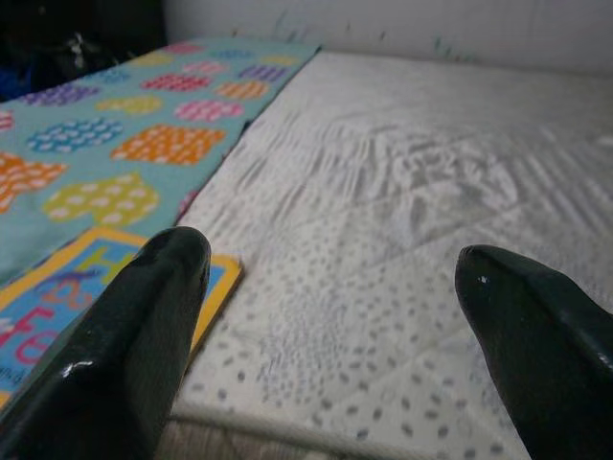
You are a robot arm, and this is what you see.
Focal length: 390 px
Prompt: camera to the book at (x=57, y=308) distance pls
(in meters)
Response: 0.294 meters.

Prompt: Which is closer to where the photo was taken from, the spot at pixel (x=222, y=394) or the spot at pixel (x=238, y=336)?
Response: The spot at pixel (x=222, y=394).

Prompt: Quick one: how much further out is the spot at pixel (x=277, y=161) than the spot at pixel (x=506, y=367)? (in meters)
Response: 0.491 meters.

